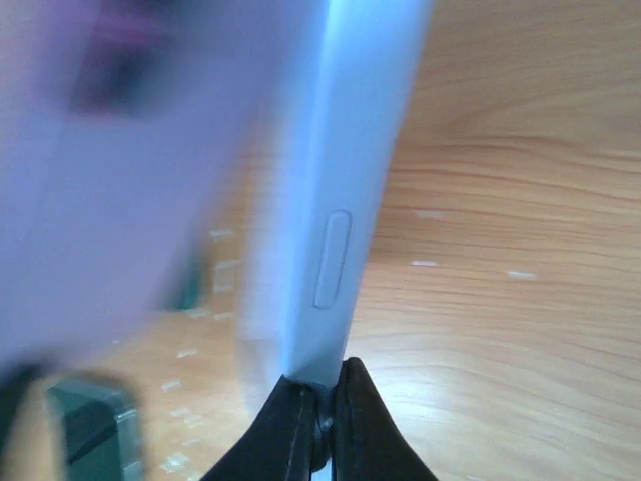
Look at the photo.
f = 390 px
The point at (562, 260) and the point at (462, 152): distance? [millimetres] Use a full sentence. From the point at (562, 260) to the point at (462, 152) it is 63 millimetres.
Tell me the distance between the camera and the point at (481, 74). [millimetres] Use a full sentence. The depth of the point at (481, 74) is 168 millimetres.
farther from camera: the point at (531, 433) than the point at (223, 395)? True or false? False
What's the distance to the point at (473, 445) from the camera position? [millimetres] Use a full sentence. From the lens, the point at (473, 445) is about 190 millimetres away.
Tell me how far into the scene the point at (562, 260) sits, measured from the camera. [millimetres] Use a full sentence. The distance from the camera to the point at (562, 260) is 165 millimetres.
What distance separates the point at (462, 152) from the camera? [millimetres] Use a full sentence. Seen from the camera, the point at (462, 152) lies at a depth of 174 millimetres.
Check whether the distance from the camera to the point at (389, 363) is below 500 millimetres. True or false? True
